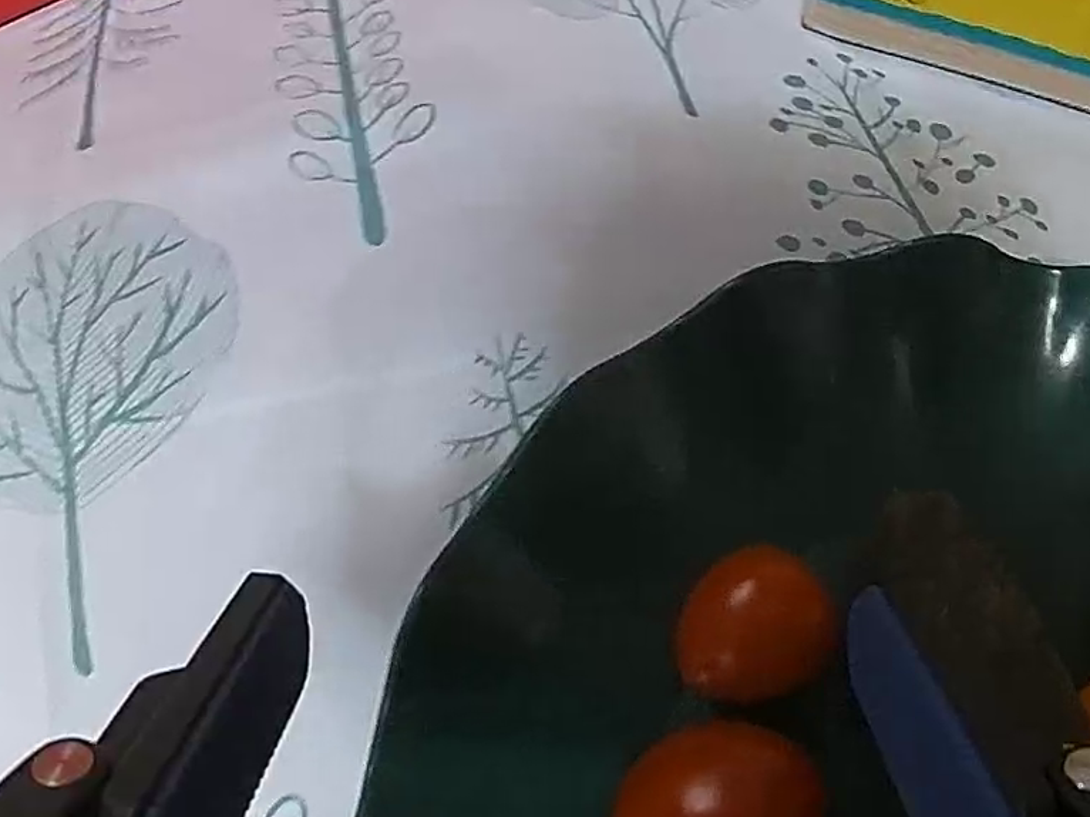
Input: Imagine wiping the image blank with a sideways stroke beginning at the left border. Does the red tomato seen at <759, 615> vanish ahead of the centre point?
Output: no
Input: Taking x to grow rightward, would the offset dx = x_object - x_centre for the dark green fruit plate seen at <972, 370> be negative or positive?
Output: positive
Input: Moving sideways at a steady speed, the red tomato seen at <759, 615> would exit the picture quickest by heading which way, left or right?
Output: right
